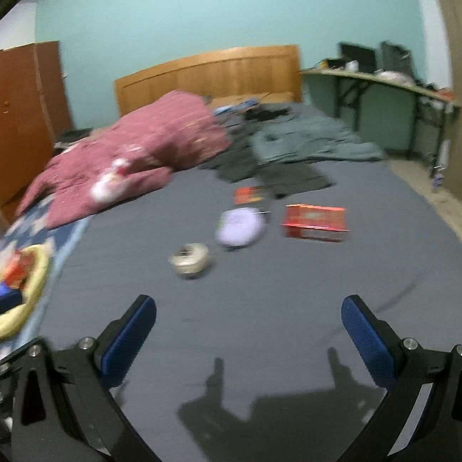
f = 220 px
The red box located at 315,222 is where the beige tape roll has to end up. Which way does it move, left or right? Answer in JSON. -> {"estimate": "right"}
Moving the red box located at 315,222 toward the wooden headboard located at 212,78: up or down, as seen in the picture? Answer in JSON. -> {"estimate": "up"}
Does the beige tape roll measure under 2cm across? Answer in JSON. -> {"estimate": false}
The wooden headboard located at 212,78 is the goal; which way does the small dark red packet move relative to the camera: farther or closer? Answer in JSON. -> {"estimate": "farther"}
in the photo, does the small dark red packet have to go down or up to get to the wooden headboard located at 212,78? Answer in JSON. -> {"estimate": "up"}
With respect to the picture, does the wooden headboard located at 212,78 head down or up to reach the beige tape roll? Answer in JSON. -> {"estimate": "down"}
